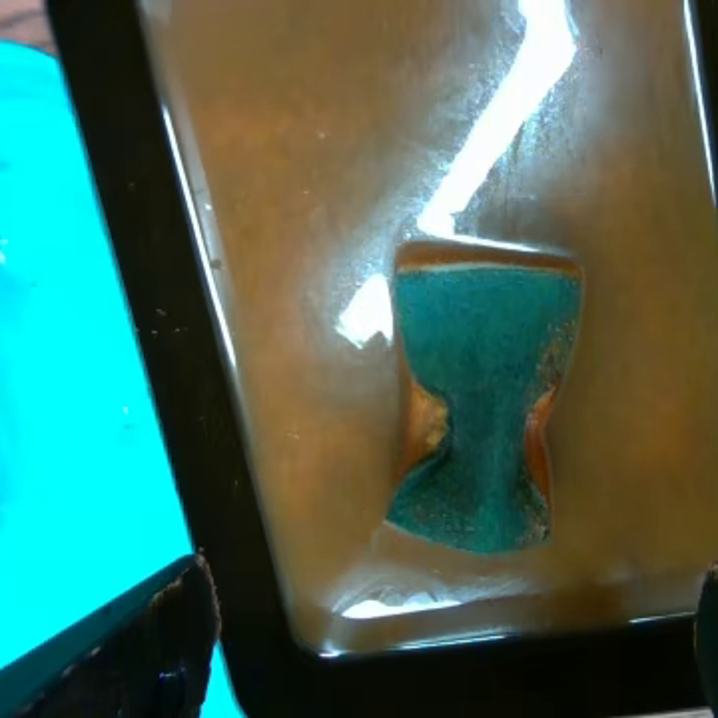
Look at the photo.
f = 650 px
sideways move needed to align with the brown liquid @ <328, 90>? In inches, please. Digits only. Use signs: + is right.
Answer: -1.6
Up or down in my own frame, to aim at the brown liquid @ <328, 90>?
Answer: up
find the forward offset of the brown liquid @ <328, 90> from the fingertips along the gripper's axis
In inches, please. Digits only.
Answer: 5.9
